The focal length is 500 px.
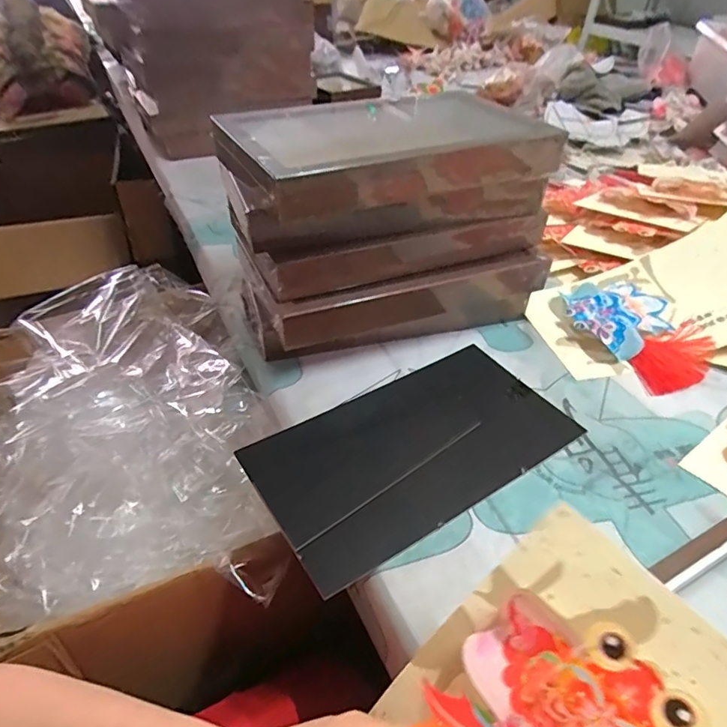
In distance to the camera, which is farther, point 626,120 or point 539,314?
point 626,120

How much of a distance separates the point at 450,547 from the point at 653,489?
8.35 inches

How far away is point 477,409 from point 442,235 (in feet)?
0.676

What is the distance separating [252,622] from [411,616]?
0.223 metres

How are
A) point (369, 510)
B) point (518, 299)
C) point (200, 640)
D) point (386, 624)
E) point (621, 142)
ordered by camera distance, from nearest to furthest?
point (386, 624), point (369, 510), point (200, 640), point (518, 299), point (621, 142)

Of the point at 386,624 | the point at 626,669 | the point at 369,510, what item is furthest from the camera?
the point at 369,510

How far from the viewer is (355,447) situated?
0.501 meters

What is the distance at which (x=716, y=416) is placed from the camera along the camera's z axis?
0.564m

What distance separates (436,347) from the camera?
626 millimetres

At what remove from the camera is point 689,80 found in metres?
1.542

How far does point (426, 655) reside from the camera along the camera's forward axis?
29.7 cm

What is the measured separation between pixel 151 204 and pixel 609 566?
127.6 cm

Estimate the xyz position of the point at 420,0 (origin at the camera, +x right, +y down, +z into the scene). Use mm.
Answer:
(264, -1696, 2432)

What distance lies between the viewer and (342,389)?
559 millimetres

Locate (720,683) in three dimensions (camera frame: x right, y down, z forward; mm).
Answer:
(162, 145, 223)

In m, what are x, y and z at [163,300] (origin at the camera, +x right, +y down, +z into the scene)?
(-0.329, -0.103, 0.825)

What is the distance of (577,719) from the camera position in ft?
0.747

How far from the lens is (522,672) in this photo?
0.255m

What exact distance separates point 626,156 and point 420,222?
0.894 metres

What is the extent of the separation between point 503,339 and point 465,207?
175 mm

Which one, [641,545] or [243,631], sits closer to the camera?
[641,545]

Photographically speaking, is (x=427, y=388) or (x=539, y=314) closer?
(x=427, y=388)

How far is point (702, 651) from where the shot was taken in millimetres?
231
